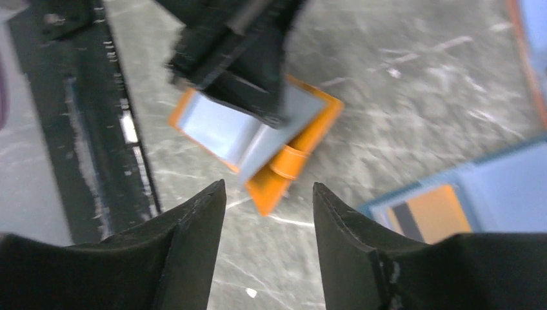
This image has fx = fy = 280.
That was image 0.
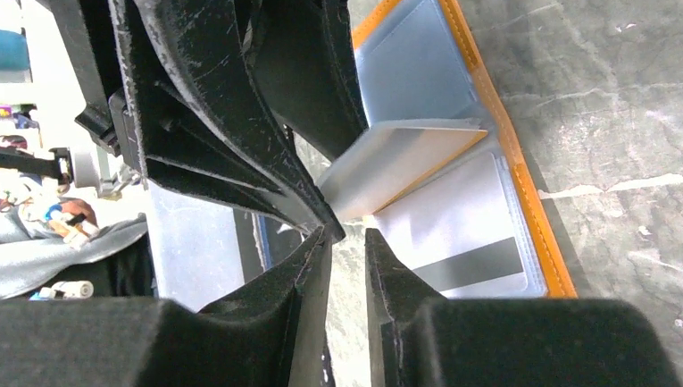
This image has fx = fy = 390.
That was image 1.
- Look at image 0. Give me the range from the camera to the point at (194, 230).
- The camera sees the point at (194, 230) at a depth of 0.093 metres.
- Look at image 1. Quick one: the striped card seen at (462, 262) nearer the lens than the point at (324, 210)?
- No.
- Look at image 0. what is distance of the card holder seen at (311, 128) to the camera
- The estimated depth of the card holder seen at (311, 128) from the camera is 0.204 metres.
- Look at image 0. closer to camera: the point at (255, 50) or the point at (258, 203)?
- Comparing how far the point at (255, 50) and the point at (258, 203) are from the camera, the nearer is the point at (255, 50).
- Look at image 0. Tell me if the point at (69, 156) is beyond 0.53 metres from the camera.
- No.
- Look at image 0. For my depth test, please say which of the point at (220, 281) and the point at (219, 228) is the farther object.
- Of the point at (220, 281) and the point at (219, 228), the camera is farther from the point at (220, 281).
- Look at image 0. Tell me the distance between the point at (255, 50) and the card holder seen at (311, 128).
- A string stretched from the point at (255, 50) to the card holder seen at (311, 128) would measure 0.068 metres.
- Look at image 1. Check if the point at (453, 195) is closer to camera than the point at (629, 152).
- No.
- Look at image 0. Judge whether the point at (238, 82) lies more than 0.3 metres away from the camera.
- No.
